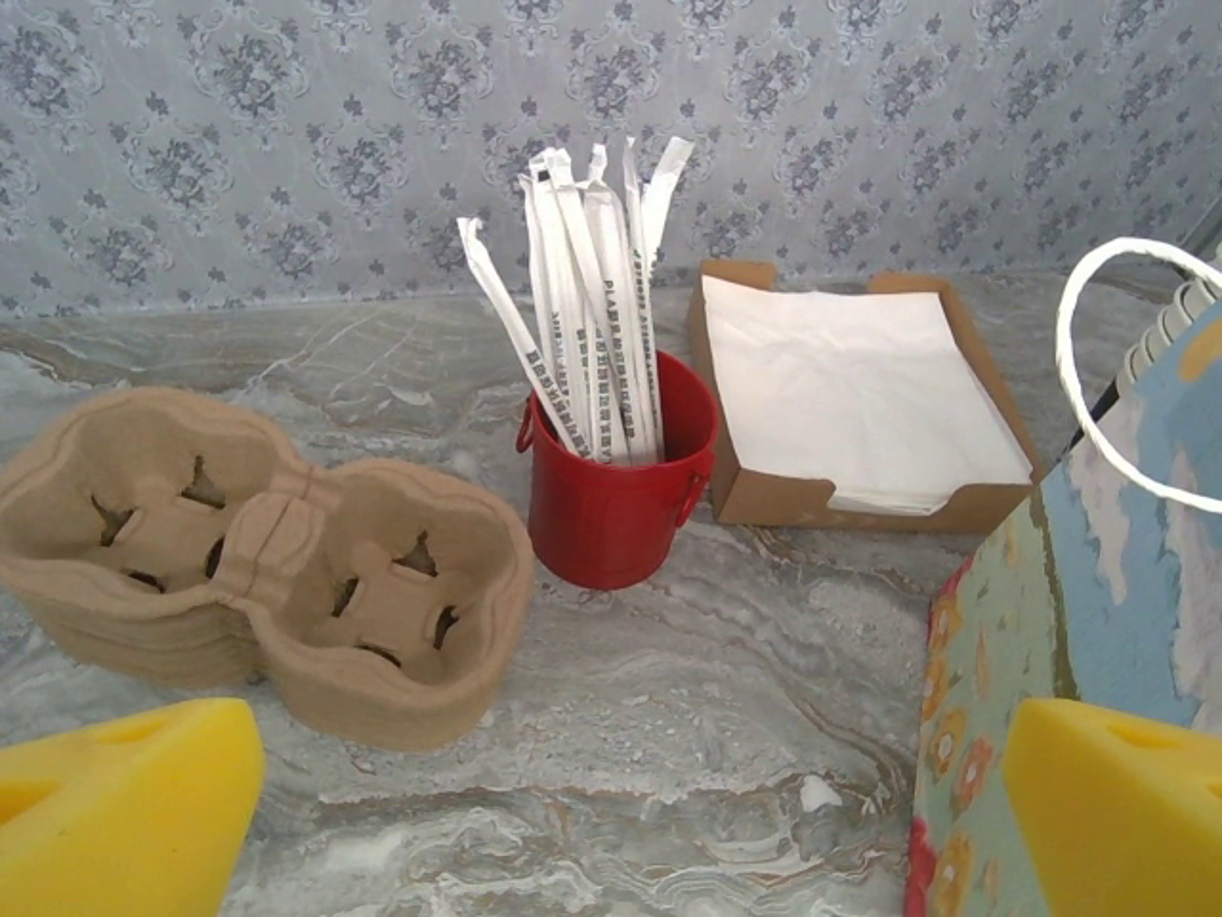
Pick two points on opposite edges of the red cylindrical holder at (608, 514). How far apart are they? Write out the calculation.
Physical size ≈ 9.9 cm
Edges: (532, 484), (713, 461)
Size in the image = √((713 - 532)² + (484 - 461)²) = 182 px
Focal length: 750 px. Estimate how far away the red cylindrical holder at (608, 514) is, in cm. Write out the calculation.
Depth = focal length × physical size / size in the image = 750 × 9.9 / 182 = 40.8 cm
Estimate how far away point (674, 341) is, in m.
0.595
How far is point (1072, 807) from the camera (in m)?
0.080
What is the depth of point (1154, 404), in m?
0.293
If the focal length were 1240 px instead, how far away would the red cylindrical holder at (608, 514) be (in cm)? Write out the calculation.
Depth = focal length × physical size / size in the image = 1240 × 9.9 / 182 = 67.5 cm
